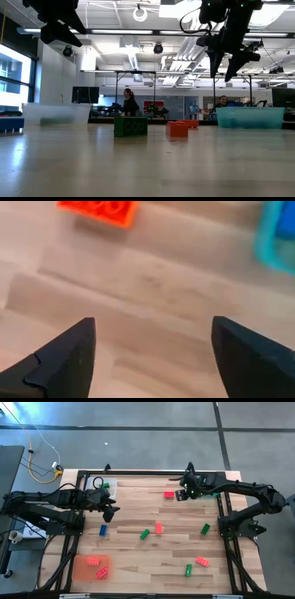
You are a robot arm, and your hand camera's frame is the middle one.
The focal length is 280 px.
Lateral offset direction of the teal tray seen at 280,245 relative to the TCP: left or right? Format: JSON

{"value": "right"}

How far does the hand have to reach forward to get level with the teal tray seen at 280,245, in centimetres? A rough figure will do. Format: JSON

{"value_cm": 14}

